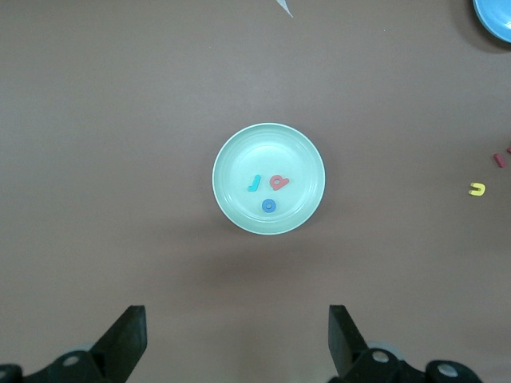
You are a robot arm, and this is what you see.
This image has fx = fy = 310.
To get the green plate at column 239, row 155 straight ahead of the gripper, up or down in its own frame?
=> up
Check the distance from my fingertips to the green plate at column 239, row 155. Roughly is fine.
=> 16 inches
